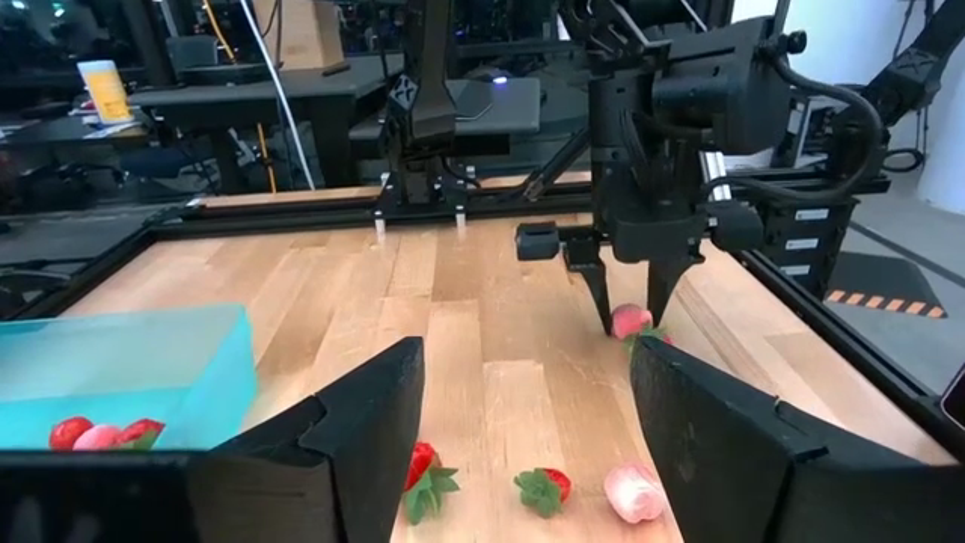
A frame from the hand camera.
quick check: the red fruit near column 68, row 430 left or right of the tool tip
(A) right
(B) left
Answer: (B)
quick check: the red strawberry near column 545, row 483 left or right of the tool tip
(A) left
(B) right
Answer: (B)
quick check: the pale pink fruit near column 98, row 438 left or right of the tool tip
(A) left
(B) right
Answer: (A)
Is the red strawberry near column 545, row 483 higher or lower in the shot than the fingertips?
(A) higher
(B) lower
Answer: (B)
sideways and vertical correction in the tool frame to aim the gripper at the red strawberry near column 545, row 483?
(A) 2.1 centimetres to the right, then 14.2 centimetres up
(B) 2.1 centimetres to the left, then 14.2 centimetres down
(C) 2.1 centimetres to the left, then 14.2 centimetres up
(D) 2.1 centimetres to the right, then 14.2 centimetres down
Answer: (D)
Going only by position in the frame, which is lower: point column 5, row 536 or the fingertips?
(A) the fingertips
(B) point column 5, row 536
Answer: (B)
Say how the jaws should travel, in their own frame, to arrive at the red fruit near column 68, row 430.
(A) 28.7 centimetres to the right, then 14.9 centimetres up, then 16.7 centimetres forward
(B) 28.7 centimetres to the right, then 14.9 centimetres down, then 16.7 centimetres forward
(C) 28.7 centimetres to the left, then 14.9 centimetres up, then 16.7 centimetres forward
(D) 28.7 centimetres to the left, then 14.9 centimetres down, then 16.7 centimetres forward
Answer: (D)
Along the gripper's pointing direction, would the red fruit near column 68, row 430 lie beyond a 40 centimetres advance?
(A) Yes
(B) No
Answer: (B)
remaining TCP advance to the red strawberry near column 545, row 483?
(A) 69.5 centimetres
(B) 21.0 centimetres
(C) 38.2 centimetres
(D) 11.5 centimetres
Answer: (D)
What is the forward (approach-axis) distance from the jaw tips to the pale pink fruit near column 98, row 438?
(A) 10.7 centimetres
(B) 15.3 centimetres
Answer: (B)
